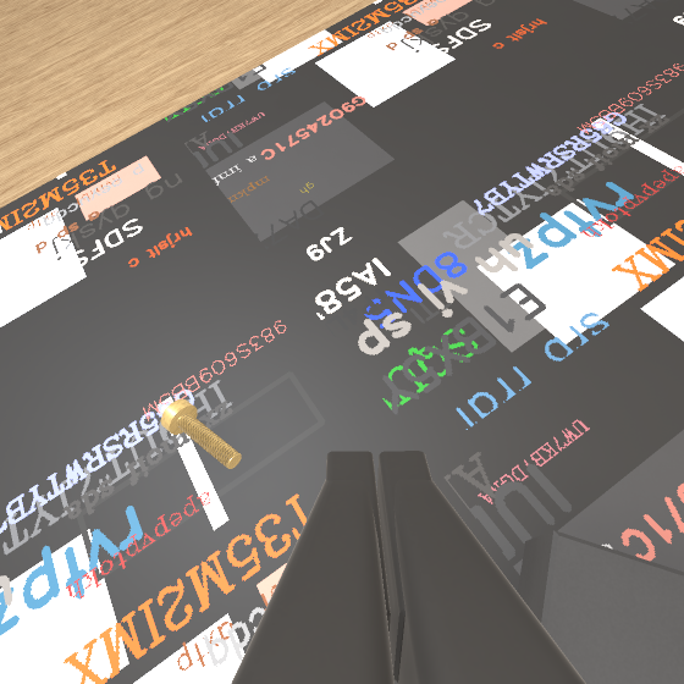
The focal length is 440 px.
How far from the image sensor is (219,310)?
0.770 feet

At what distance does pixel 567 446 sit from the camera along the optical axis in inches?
6.79

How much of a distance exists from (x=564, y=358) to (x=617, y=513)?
6.3 centimetres

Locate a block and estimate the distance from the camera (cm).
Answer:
(606, 610), 11.1 cm

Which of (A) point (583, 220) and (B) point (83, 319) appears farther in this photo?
(B) point (83, 319)

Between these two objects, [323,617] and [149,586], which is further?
[149,586]

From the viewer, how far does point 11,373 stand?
9.42 inches

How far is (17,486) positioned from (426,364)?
0.655 feet

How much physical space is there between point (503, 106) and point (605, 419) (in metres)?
0.20

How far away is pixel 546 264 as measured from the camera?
0.699ft

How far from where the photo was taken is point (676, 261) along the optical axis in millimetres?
202

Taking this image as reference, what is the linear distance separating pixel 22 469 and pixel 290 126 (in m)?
0.26

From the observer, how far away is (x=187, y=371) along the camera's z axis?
0.721ft

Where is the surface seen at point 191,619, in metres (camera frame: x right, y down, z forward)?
(-0.057, 0.106, 0.167)

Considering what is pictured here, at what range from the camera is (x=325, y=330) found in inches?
8.55

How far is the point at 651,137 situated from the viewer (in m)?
0.24

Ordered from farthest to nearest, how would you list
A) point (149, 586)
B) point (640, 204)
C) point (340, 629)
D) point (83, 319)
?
point (83, 319) → point (640, 204) → point (149, 586) → point (340, 629)

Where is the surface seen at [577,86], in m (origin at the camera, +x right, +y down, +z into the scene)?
(0.144, -0.156, 0.268)

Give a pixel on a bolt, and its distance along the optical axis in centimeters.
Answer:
(187, 423), 19.4 centimeters
